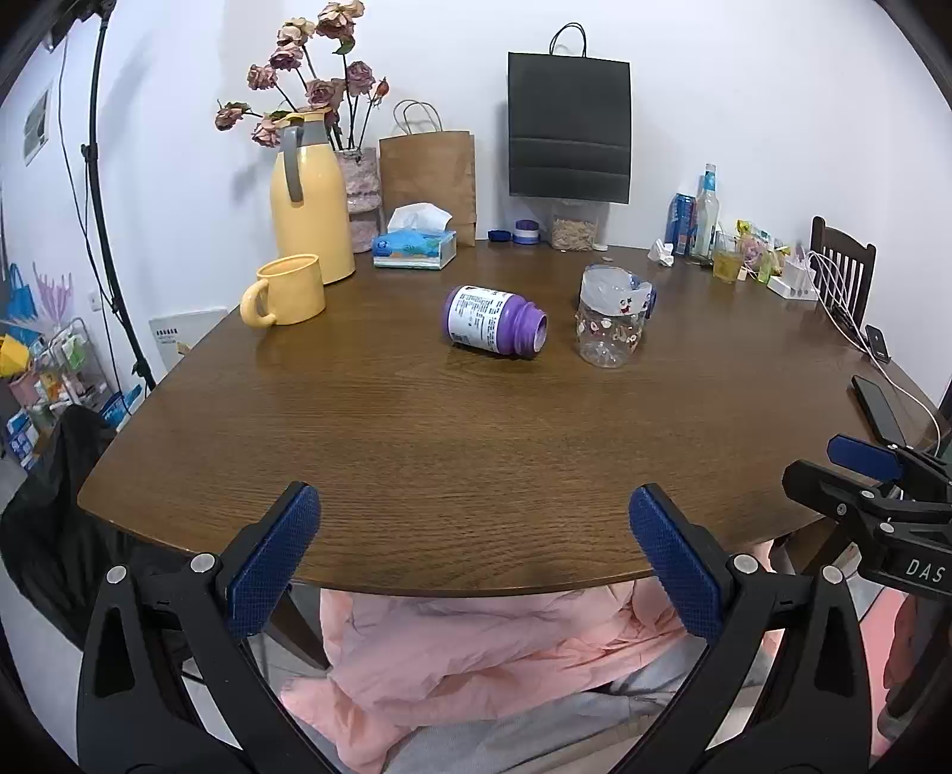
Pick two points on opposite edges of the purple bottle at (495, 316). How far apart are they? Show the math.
True size ≈ 6.0 cm
Endpoints: (488, 350), (502, 291)
Size in pixels = √((502 − 488)² + (350 − 291)²) = 61 px
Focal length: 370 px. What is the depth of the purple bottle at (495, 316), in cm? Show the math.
Depth = focal length × true size ÷ size in pixels = 370 × 6.0 ÷ 61 = 36.4 cm
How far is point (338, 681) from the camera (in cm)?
16.8
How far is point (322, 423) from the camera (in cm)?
29.7
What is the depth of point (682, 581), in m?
0.069
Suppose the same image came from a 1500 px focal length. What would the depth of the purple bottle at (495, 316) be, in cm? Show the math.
Depth = focal length × true size ÷ size in pixels = 1500 × 6.0 ÷ 61 = 147.5 cm
